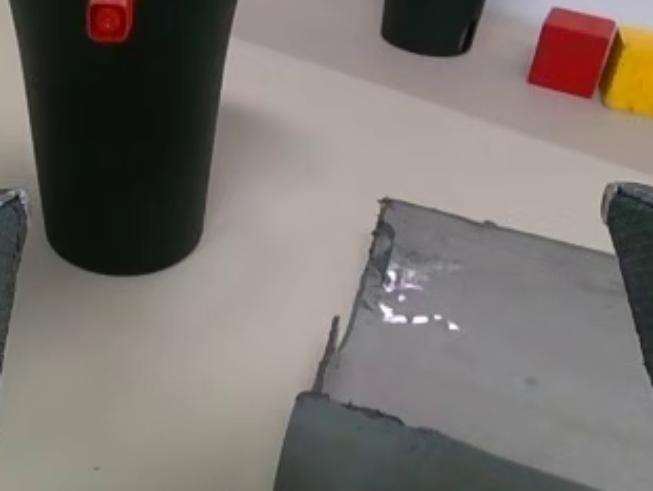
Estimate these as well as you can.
The black cup @ (122, 80) — depth? Tell me briefly.

The black cup @ (122, 80) is at a depth of 23.5 centimeters.

Depth reading at the spot at pixel (278, 416)? Use a full sentence.

Looking through the camera, the spot at pixel (278, 416) is about 24.6 centimeters away.

how far away is the spot at pixel (198, 403) from the camera in this shot
Use a full sentence.

In this image, the depth of the spot at pixel (198, 403) is roughly 24.5 centimeters.

Figure out whether the spot at pixel (376, 15) or the spot at pixel (232, 439) is nearer the camera. Use a full sentence.

Between the spot at pixel (376, 15) and the spot at pixel (232, 439), the nearer to the camera turns out to be the spot at pixel (232, 439).

Is the distance from the camera to the spot at pixel (477, 36) greater than the distance to the spot at pixel (261, 378)? (yes/no)

Yes.

